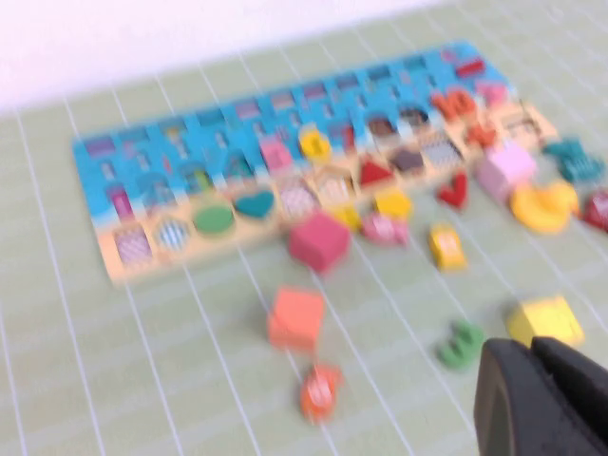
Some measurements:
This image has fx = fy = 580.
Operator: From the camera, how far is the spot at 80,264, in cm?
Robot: 48.3
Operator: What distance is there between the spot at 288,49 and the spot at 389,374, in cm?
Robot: 40.8
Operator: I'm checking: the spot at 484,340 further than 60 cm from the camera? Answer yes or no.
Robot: no
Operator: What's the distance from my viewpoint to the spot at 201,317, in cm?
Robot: 45.6
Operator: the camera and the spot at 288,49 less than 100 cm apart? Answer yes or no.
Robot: yes
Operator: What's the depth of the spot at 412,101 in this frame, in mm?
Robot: 619
